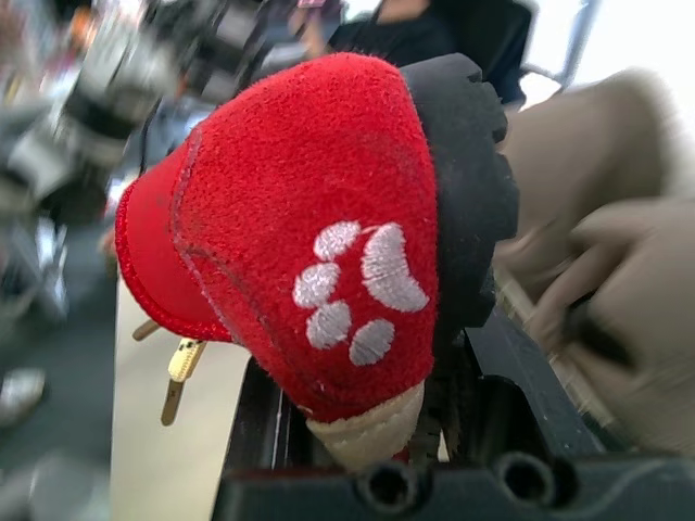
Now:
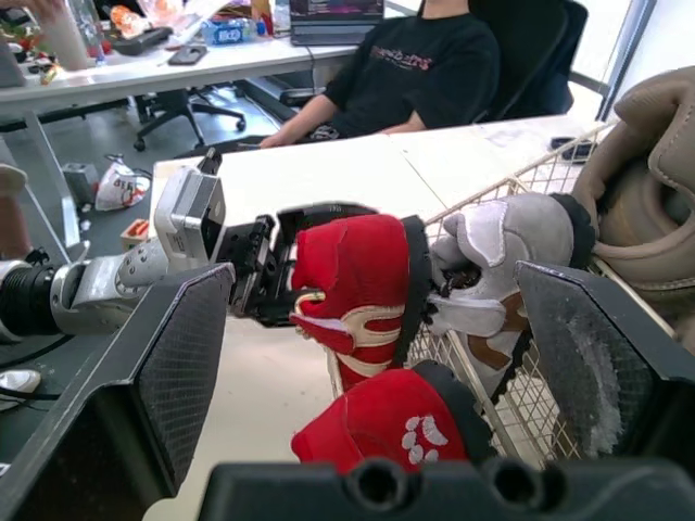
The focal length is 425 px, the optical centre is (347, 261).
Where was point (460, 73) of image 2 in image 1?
hidden
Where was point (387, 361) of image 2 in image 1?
hidden
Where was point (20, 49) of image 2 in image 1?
out of view
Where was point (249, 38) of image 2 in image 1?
hidden
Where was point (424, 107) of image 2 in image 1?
hidden
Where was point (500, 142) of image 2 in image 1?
hidden
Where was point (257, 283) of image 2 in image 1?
hidden
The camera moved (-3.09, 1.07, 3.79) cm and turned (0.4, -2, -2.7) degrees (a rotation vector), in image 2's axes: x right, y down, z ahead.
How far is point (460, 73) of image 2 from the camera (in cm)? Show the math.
Same point in image 1: hidden, so can't triangulate
Estimated depth ≈ 95.8 cm
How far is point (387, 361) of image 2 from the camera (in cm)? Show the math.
Same point in image 1: hidden, so can't triangulate
Estimated depth ≈ 23.7 cm
